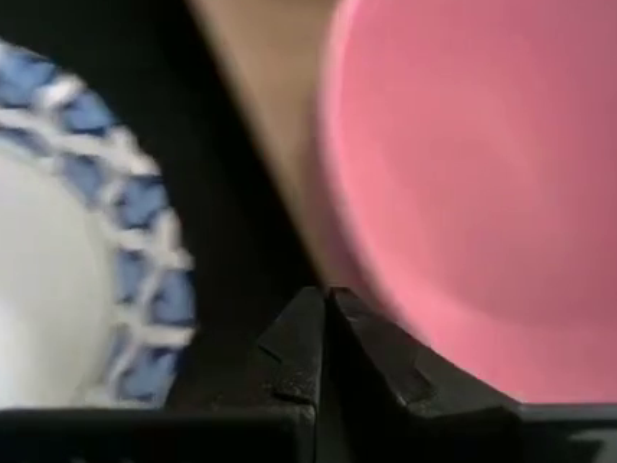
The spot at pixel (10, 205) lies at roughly 0.18 meters from the camera.
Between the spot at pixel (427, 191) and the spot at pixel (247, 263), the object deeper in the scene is the spot at pixel (247, 263).
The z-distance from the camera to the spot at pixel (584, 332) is 0.16 meters.
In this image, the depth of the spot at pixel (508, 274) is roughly 0.18 meters.
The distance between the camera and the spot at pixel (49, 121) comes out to 0.16 meters.
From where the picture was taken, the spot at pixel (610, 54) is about 0.17 meters away.
